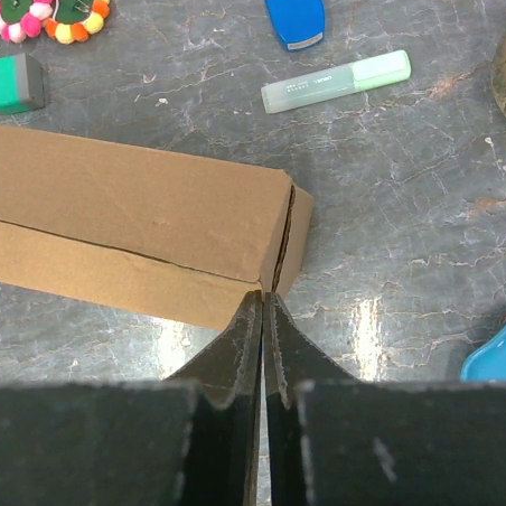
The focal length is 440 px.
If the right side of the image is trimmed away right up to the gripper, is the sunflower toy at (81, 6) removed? no
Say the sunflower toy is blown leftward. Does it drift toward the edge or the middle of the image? the edge
